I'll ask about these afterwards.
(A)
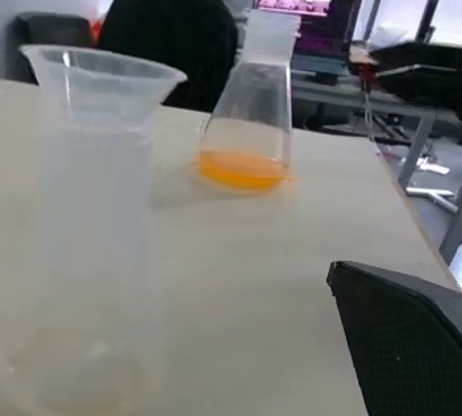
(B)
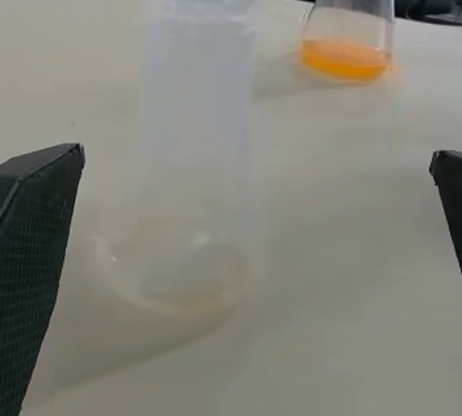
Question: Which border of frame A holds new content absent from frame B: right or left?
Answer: right

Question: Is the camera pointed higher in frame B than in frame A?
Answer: no

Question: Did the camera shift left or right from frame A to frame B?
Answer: left

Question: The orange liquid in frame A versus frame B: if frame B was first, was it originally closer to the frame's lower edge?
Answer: no

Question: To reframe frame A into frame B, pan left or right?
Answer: left

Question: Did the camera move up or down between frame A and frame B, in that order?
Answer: down

